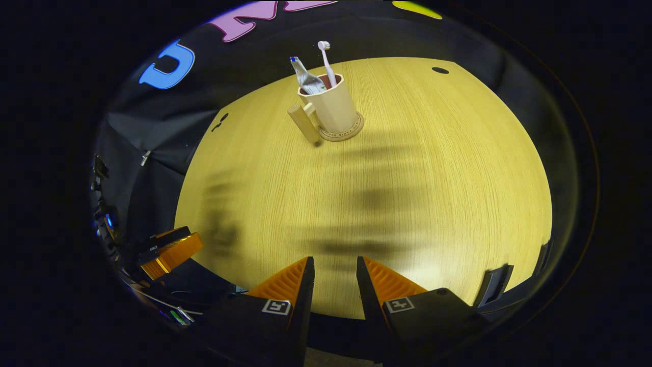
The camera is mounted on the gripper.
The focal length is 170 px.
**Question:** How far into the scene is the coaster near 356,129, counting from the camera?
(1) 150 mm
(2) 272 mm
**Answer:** (2)

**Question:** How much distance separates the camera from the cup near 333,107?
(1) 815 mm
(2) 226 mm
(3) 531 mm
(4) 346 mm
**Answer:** (2)

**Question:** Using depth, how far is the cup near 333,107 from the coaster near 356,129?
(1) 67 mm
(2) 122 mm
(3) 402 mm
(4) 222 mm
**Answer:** (1)

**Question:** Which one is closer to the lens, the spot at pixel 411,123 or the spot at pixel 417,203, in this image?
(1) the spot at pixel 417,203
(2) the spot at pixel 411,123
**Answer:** (1)

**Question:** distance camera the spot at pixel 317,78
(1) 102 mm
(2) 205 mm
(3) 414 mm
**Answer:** (2)

